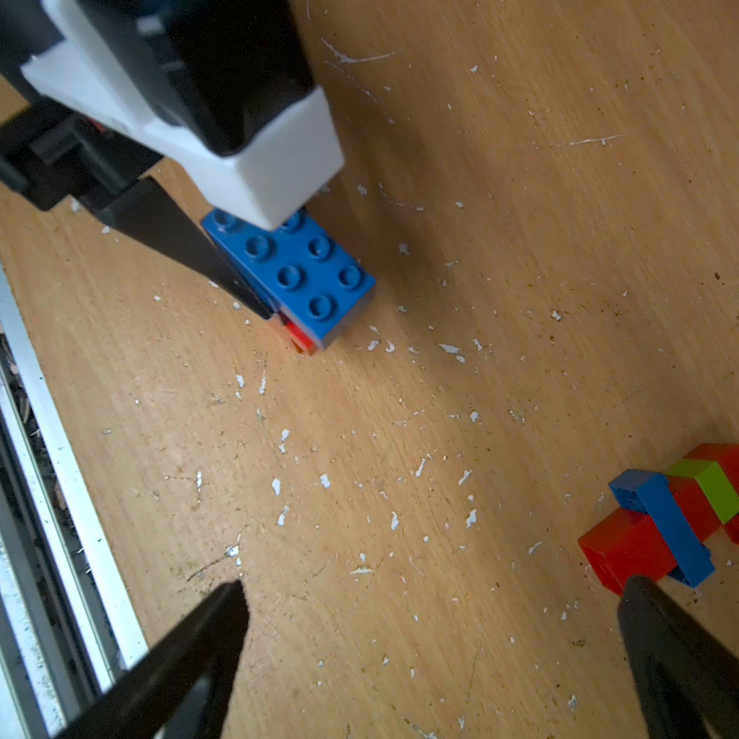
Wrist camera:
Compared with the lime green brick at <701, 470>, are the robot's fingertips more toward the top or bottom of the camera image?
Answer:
Bottom
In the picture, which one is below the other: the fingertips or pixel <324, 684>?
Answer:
Pixel <324, 684>
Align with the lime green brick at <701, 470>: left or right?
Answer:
Right
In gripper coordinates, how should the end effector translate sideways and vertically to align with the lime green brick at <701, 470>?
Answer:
Right: 0.173 m / down: 0.084 m
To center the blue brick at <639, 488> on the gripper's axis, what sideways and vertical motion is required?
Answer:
Right: 0.130 m / down: 0.087 m
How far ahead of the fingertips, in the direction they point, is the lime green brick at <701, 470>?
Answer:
~0.145 m
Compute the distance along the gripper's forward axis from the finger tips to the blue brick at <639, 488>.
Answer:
~0.134 m
